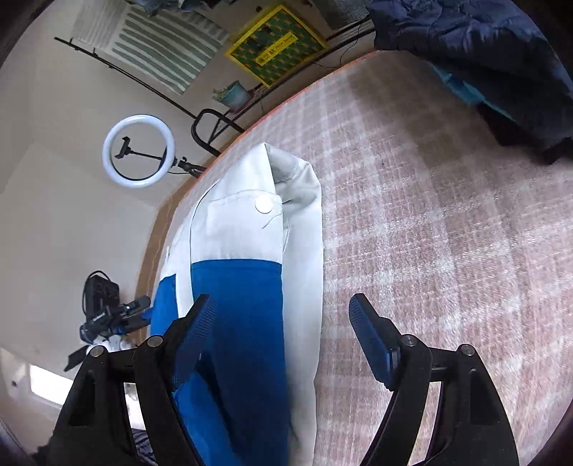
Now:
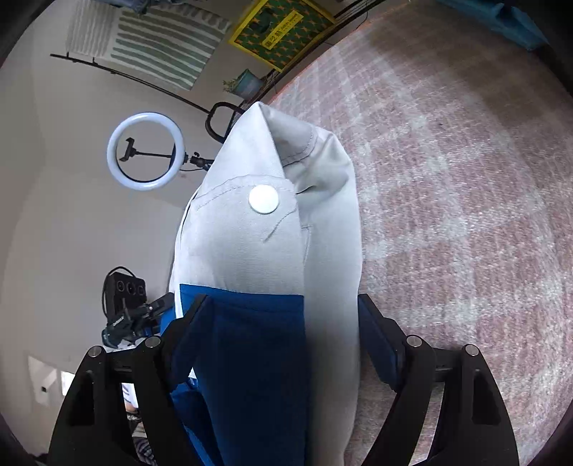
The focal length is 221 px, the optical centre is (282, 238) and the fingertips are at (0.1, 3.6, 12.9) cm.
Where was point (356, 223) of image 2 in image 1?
[320, 227]
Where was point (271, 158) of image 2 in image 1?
[269, 180]
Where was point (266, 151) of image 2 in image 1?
[266, 176]
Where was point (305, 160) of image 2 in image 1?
[287, 181]
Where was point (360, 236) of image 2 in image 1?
[322, 235]
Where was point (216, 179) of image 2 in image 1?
[231, 190]
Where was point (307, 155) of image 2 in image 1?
[290, 177]
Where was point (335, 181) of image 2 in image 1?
[307, 198]
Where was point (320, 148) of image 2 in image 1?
[299, 174]
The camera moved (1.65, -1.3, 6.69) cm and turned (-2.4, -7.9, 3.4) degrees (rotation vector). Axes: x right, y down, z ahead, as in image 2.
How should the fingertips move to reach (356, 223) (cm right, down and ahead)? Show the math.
Match in image 1: (320, 227)
Lens distortion: small
Without the rotation = (320, 227) rotated by (2.4, 7.9, -3.4) degrees = (351, 214)
Parallax in y = 214 - 223 = -9 px, too small to triangulate
Estimated depth ≈ 12.5 cm
Right of the camera ≈ 4.4 cm
Down from the camera ≈ -0.8 cm
Offset = (right, down, depth) - fingertips = (4.4, -0.8, 12.5) - (0.1, 3.6, 12.9) = (4.3, -4.4, -0.4) cm
Would closing now pinch that exact spot? no
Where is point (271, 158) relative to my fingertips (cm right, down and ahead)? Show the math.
Match in image 1: (269, 180)
Lens distortion: small
Without the rotation = (269, 180) rotated by (2.4, 7.9, -3.4) degrees = (296, 170)
Parallax in x = 296 - 271 = 25 px
Pixels from centre = 296 - 282 = 14 px
Depth = (focal length × move right - pixels from centre × move ahead) / parallax = (221 × 1.65 - 14 × 6.69) / 25 = (364.65 - 93.66) / 25 = 270.99 / 25 = 10.8 cm
Right of the camera ≈ -0.6 cm
Down from the camera ≈ -4.1 cm
Offset = (right, down, depth) - fingertips = (-0.6, -4.1, 10.8) - (0.1, 3.6, 12.9) = (-0.7, -7.7, -2.1) cm
Would closing now pinch that exact spot? no
